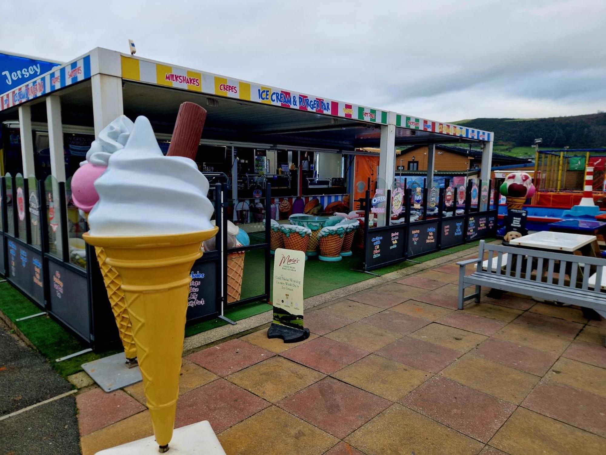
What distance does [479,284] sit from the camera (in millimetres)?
5551

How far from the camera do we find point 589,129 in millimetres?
65125

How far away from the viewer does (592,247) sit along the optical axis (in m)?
6.38

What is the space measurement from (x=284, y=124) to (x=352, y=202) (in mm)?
7870

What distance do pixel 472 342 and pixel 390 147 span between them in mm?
4978

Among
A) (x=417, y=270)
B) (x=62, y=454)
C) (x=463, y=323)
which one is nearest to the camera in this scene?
(x=62, y=454)

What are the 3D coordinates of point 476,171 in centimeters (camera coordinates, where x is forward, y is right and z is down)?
(2641, 1170, -374)

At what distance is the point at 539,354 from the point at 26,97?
7.72 metres

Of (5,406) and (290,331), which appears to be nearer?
(5,406)

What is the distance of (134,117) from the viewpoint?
8.95 meters

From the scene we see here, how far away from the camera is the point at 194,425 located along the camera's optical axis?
240cm

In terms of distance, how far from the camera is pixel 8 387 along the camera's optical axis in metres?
3.62

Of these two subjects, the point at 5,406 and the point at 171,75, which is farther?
the point at 171,75

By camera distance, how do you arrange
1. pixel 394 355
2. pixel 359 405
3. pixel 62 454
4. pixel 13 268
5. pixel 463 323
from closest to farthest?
1. pixel 62 454
2. pixel 359 405
3. pixel 394 355
4. pixel 463 323
5. pixel 13 268

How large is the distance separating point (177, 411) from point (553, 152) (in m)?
18.4

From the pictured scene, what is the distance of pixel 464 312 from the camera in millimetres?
5582

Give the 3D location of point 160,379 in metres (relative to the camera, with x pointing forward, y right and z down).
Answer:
(1.82, -0.66, 0.71)

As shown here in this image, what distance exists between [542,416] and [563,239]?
4126mm

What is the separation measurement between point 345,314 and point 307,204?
966cm

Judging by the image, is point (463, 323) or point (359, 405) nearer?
point (359, 405)

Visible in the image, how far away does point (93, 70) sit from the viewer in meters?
4.06

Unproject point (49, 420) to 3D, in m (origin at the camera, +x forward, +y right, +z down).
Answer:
(3.11, -2.01, 1.52)

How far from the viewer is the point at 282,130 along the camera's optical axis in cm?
1075
